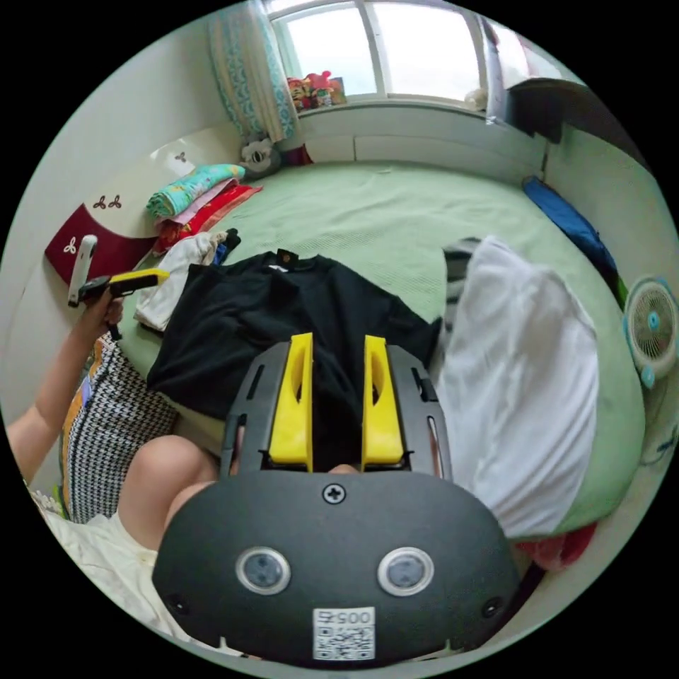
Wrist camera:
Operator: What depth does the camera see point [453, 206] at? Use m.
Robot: 0.649 m.
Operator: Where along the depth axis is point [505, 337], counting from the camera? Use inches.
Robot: 7.6 in.
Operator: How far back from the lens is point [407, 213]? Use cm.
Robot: 63.0 cm.
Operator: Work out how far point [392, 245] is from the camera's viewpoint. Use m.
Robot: 0.525 m.
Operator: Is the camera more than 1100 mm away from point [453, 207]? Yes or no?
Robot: No.
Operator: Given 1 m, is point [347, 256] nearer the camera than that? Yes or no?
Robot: Yes.
